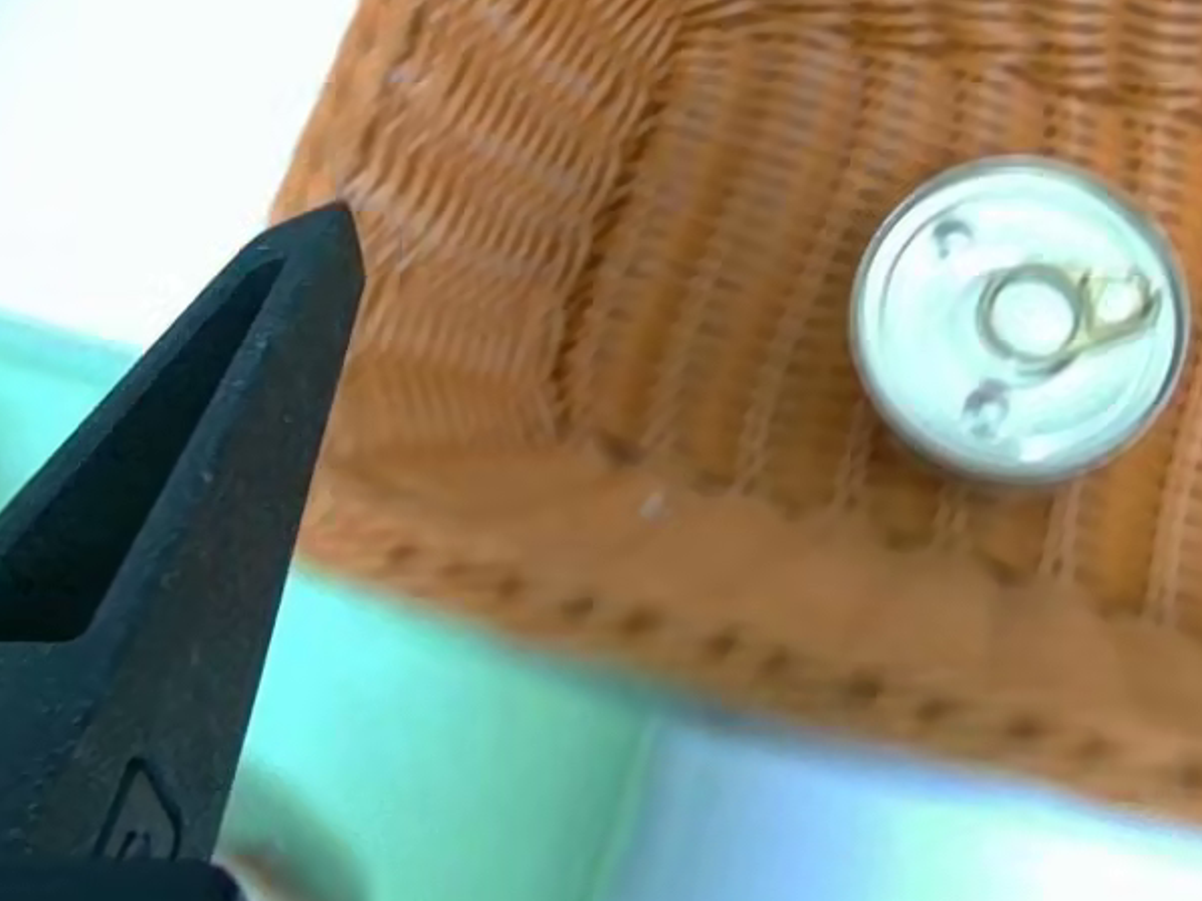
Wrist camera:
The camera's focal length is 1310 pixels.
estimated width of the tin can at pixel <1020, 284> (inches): 2.6
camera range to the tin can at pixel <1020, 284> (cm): 26.8
